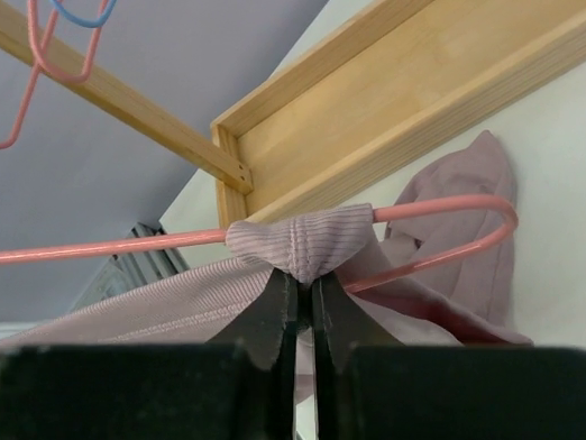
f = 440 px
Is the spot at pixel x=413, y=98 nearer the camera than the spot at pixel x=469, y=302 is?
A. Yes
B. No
B
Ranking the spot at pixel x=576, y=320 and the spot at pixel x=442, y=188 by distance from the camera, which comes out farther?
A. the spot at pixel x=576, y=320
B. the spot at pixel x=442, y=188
B
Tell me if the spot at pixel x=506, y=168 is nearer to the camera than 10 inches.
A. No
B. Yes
A
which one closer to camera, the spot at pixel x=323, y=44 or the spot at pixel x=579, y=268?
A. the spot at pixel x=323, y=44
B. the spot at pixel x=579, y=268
B
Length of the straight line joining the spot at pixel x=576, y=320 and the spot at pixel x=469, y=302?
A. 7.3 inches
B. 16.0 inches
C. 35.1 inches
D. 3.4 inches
D
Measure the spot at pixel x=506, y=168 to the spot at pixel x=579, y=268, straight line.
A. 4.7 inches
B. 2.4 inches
A
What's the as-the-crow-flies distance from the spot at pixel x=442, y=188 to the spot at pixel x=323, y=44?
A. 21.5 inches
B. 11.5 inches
B
